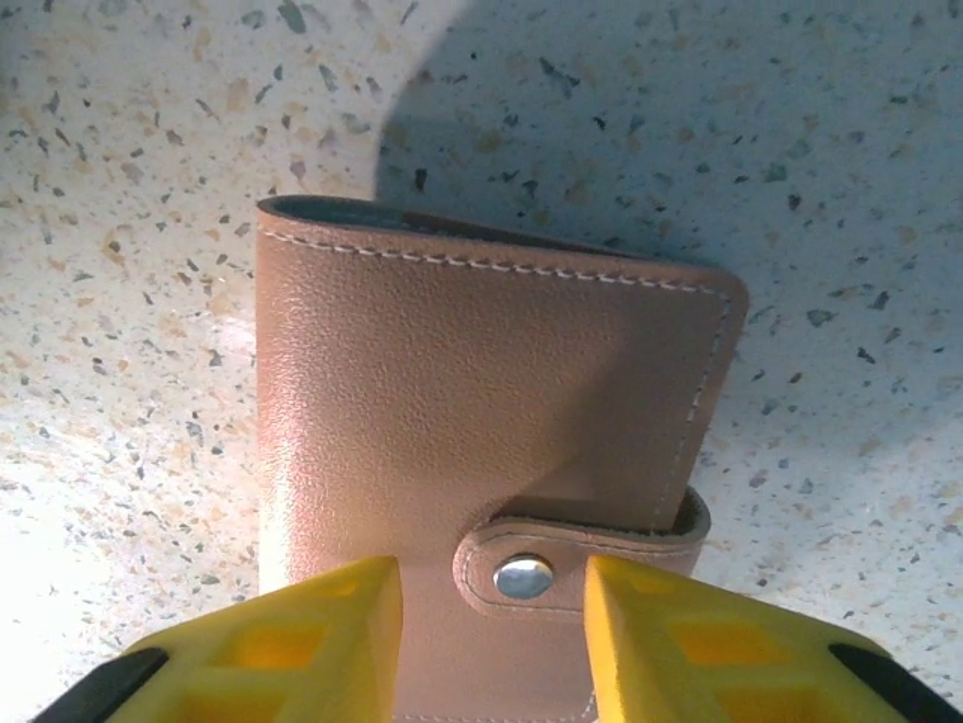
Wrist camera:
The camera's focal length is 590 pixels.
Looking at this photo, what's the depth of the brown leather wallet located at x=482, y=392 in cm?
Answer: In camera coordinates, the brown leather wallet located at x=482, y=392 has a depth of 8.7 centimetres.
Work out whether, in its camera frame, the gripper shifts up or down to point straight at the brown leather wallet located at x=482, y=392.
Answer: Aiming the end effector at the brown leather wallet located at x=482, y=392 requires, in the camera image, a move up.
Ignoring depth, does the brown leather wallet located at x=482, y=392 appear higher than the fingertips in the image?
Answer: Yes.
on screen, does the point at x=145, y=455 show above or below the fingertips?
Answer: The point at x=145, y=455 appears above the fingertips in the picture.
